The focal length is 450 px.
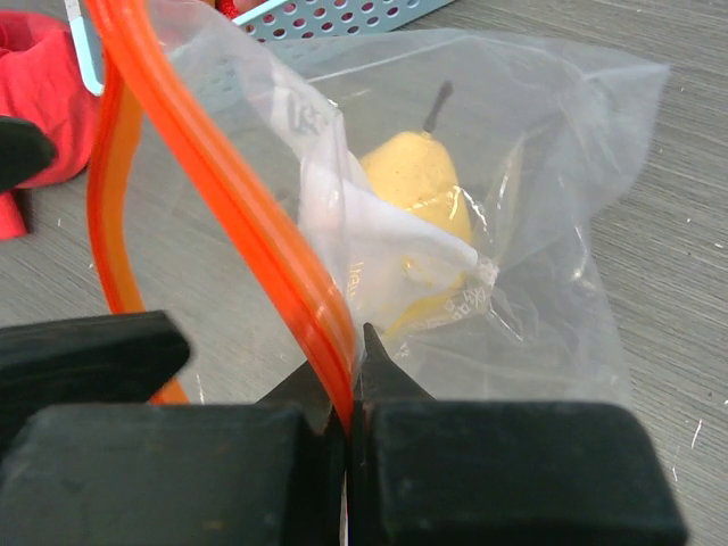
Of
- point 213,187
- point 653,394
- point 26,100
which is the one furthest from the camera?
point 26,100

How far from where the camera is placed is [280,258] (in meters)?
0.076

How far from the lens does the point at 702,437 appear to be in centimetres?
25.5

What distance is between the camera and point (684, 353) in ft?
0.858

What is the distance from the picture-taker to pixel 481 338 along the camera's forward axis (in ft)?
0.948

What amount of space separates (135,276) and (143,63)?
326 mm

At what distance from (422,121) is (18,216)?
0.368 metres

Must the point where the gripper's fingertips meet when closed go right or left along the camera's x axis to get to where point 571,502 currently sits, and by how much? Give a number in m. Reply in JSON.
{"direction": "right", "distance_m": 0.017}

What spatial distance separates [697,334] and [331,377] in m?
0.272

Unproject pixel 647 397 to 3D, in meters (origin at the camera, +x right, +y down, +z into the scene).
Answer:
(0.173, 0.071, 0.264)

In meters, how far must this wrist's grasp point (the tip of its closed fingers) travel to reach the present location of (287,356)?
0.190

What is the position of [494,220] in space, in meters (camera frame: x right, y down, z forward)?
(0.089, -0.038, 0.291)

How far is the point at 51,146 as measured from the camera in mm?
140

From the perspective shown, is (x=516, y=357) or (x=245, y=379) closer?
(x=516, y=357)

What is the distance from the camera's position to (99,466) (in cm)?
3.2

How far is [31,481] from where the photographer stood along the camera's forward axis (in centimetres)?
3.1

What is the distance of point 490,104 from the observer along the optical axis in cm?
30.2

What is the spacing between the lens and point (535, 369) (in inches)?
11.02

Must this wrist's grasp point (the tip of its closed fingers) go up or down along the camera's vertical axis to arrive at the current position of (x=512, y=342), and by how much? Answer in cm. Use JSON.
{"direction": "down", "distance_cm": 2.3}

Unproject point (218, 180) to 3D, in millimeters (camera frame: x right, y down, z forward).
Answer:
(-24, -17, 76)

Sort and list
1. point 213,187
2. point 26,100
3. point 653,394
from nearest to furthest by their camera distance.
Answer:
1. point 213,187
2. point 653,394
3. point 26,100

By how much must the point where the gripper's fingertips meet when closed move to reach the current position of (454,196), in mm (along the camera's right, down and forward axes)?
(65, -72, 144)

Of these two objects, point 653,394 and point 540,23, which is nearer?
point 653,394

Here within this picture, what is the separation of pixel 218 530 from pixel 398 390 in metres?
0.061

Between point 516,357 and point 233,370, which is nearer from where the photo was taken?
point 516,357

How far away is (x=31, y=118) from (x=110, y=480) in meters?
0.426

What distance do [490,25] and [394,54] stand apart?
70 millimetres
